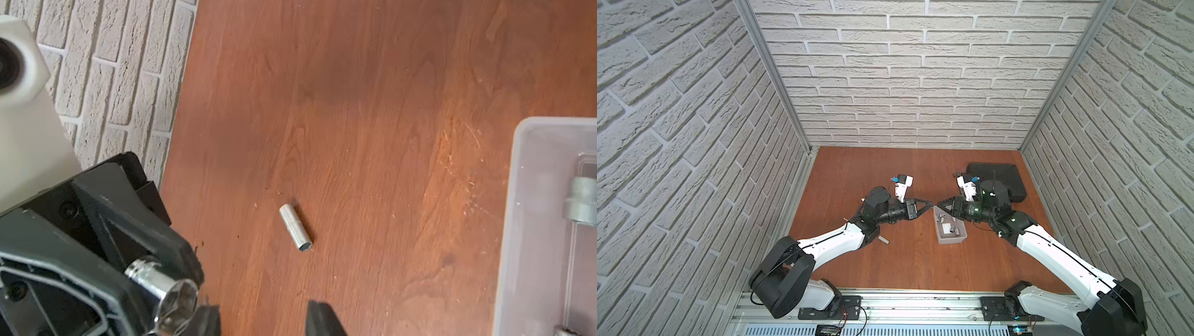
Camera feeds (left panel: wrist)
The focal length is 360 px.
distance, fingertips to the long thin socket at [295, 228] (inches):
11.0
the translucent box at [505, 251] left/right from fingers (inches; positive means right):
+4.5
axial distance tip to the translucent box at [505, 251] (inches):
2.6
